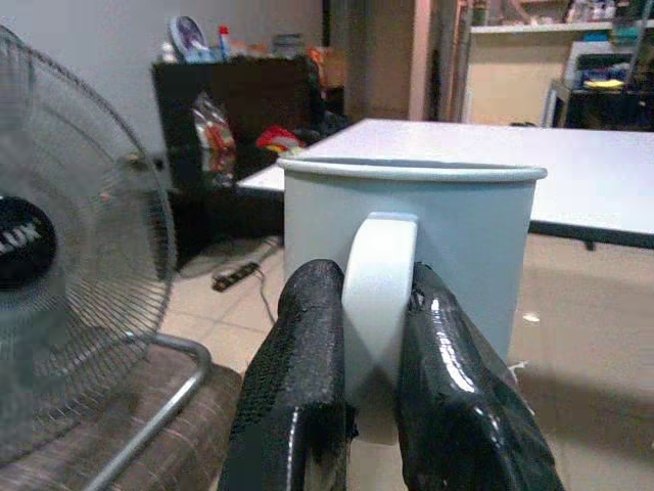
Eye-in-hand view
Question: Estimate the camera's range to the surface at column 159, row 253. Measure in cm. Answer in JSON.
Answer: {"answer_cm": 51.3}

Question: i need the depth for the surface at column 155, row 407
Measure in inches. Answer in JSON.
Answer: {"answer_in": 21.2}

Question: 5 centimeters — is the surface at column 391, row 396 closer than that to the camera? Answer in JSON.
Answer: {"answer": false}

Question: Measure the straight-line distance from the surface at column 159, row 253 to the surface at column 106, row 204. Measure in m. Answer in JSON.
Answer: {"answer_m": 0.089}

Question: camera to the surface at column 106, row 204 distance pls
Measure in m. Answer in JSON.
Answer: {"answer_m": 0.449}

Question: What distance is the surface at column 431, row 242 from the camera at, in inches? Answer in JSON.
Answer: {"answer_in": 4.0}

